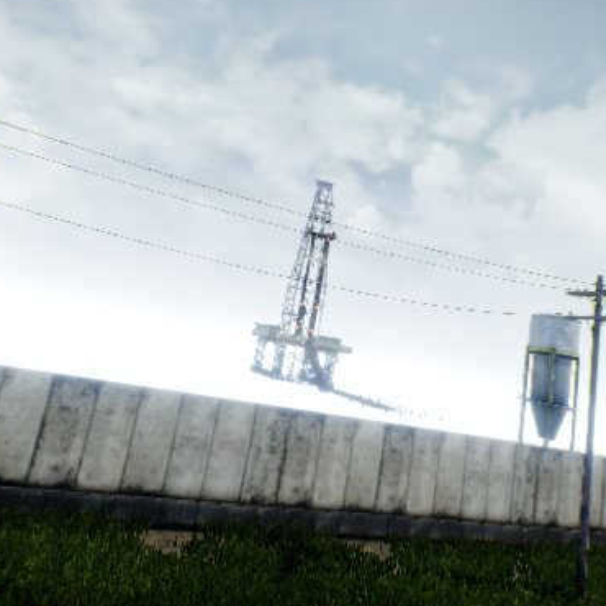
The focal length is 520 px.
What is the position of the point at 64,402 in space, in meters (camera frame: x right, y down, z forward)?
(-6.68, 2.69, 15.11)

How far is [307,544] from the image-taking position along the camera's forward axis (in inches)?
636

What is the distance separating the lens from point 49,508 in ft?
49.3

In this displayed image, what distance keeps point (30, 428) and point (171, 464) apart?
13.4 feet

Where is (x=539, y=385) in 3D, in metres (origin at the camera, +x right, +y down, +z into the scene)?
(20.85, 7.02, 48.36)

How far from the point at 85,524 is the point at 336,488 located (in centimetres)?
793

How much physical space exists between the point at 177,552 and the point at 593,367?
13.7 metres

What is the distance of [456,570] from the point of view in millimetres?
16627

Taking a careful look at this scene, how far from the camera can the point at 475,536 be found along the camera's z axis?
2091cm

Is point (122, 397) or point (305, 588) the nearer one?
point (305, 588)

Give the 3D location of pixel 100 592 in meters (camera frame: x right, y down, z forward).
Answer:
(-4.11, 5.74, 11.52)

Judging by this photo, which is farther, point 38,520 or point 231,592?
point 38,520

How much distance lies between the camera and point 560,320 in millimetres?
47710

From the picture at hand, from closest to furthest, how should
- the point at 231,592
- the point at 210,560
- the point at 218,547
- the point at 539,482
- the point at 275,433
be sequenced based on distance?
the point at 231,592 < the point at 210,560 < the point at 218,547 < the point at 275,433 < the point at 539,482

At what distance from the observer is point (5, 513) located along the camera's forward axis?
46.6 ft

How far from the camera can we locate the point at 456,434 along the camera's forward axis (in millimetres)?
20662

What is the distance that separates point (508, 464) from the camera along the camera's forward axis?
2167 cm

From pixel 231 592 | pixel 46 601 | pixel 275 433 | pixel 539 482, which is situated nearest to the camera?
pixel 46 601

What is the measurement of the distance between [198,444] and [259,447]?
6.46 feet

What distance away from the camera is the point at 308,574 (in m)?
14.6

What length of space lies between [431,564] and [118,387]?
10727 millimetres

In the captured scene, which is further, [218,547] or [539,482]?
[539,482]

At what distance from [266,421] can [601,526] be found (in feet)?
51.9
